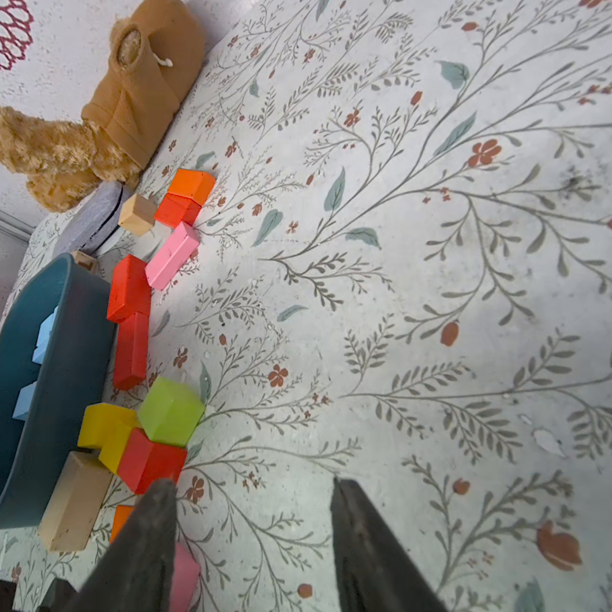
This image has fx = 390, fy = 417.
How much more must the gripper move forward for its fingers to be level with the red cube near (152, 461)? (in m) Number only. 0.113
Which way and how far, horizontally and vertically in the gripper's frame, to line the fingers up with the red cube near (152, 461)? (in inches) 2.7 to the left and 4.7 down
